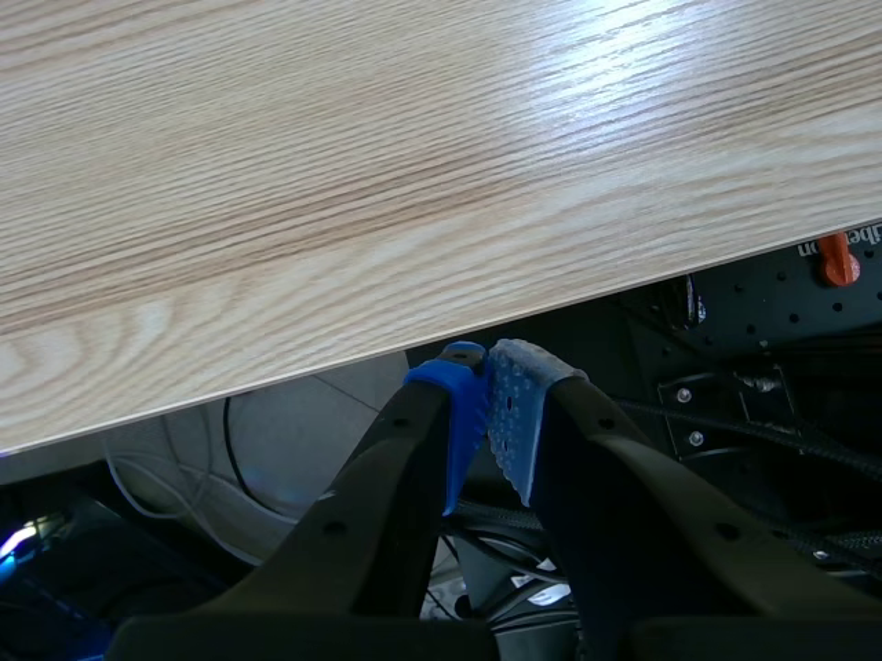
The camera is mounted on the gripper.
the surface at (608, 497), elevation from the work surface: 7.2 cm
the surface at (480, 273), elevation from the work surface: 0.0 cm
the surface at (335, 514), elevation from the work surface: 9.0 cm
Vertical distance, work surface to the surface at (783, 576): 9.8 cm
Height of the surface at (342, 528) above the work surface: 9.3 cm
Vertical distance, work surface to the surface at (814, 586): 9.8 cm
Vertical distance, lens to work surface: 16.2 cm
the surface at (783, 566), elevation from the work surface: 9.6 cm
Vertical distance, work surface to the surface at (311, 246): 0.0 cm
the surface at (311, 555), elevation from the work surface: 9.8 cm
